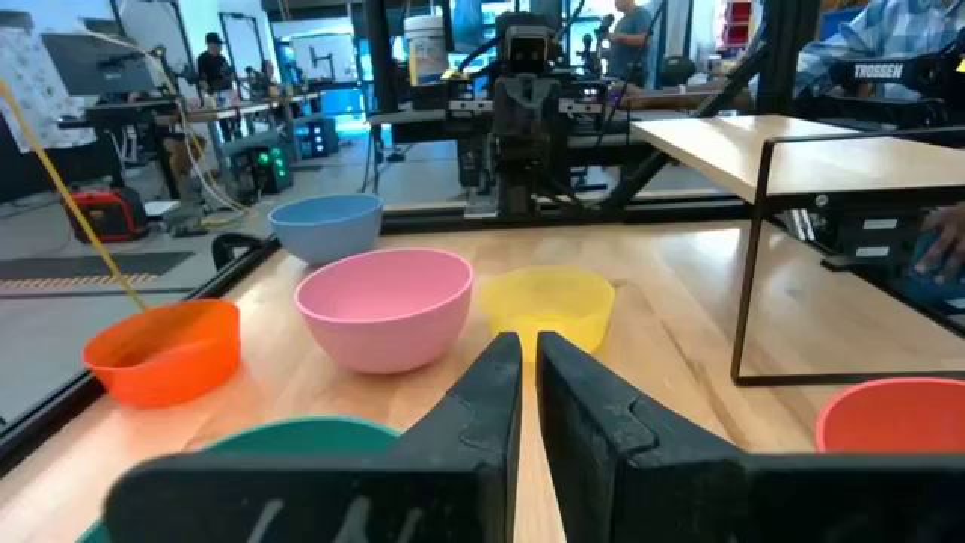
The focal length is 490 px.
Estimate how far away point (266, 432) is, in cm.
24.6
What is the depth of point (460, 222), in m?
0.75
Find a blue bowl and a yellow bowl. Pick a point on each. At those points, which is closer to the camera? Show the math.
Blue bowl: at (326, 227), depth ≈ 59.8 cm
Yellow bowl: at (545, 299), depth ≈ 48.1 cm
Compare the depths: 48.1 < 59.8
Answer: yellow bowl
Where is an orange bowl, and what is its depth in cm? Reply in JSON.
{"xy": [172, 340], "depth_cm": 45.5}
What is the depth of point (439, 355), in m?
0.40
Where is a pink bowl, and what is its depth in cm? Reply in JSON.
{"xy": [383, 302], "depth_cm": 47.2}
